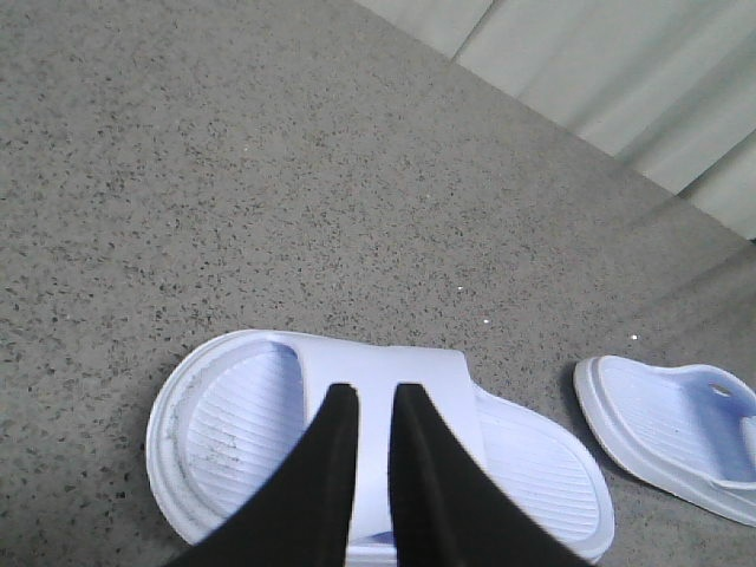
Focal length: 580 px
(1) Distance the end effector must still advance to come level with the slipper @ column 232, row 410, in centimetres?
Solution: Looks like 9.7 centimetres.
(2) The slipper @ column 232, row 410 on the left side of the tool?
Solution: yes
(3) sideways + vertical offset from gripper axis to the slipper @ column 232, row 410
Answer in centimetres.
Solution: Shift 5.6 centimetres left and 6.4 centimetres down.
